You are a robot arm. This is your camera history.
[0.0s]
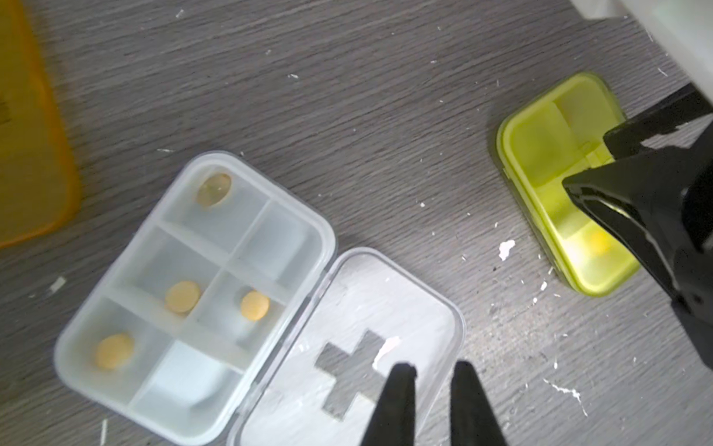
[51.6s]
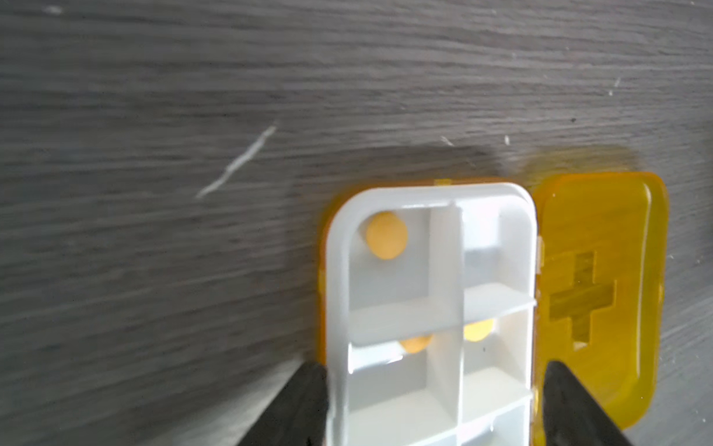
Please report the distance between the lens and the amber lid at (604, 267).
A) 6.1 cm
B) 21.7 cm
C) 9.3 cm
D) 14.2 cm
D) 14.2 cm

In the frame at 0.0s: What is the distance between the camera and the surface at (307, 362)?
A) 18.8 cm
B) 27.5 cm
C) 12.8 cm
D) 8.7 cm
A) 18.8 cm

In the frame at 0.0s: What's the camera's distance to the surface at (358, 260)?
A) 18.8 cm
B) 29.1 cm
A) 18.8 cm

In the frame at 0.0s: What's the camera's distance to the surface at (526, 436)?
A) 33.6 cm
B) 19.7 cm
B) 19.7 cm

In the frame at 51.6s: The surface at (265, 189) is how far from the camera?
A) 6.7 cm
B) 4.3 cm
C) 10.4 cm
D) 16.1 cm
C) 10.4 cm

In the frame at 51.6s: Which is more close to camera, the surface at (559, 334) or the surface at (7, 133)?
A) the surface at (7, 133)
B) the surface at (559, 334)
A) the surface at (7, 133)

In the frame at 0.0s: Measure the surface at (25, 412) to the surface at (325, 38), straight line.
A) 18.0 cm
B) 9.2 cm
A) 18.0 cm

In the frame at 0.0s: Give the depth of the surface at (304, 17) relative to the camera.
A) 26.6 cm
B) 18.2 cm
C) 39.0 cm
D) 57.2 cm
B) 18.2 cm

